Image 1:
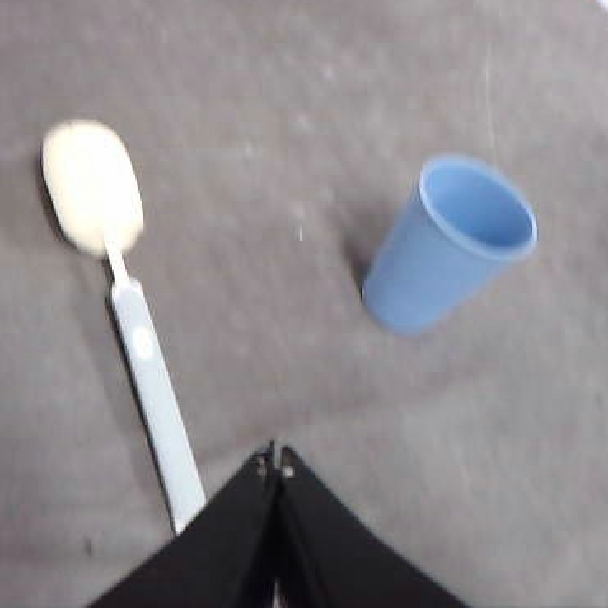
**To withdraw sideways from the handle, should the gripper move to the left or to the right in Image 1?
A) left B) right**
B

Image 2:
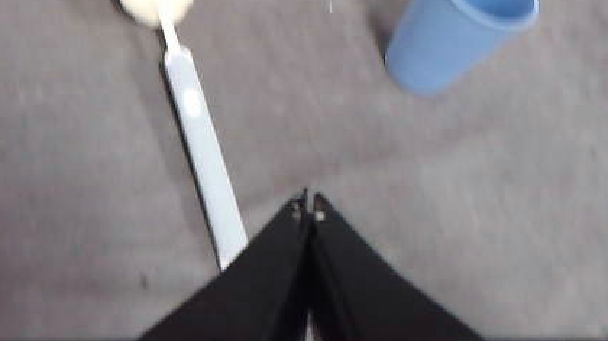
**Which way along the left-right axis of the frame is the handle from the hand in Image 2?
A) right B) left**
B

